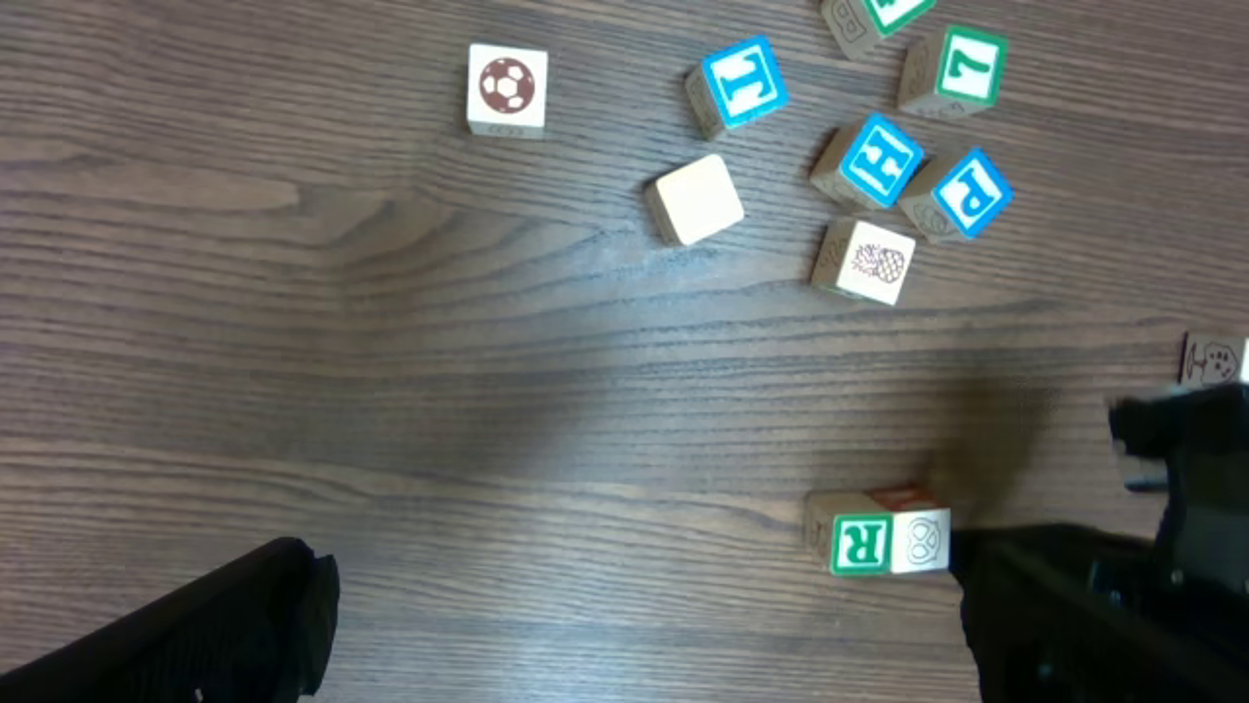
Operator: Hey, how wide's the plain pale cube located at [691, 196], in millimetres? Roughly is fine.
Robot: 35 millimeters
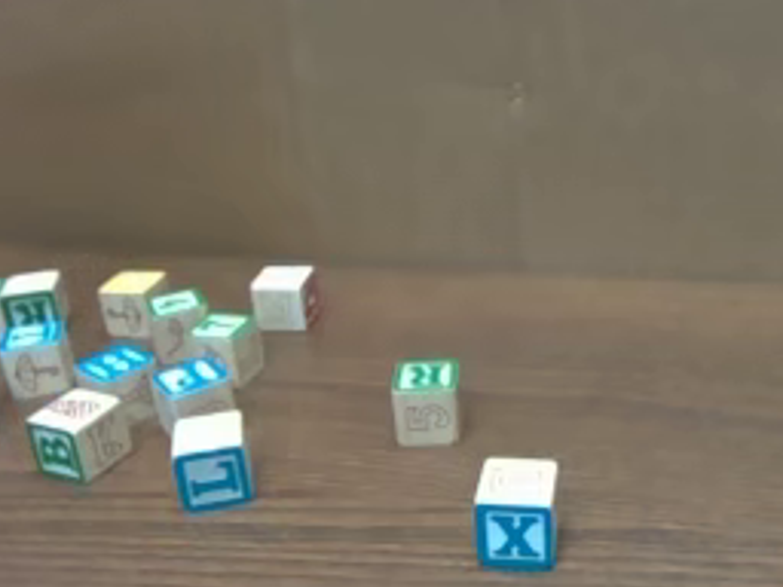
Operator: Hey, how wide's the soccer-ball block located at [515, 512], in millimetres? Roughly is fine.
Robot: 30 millimeters
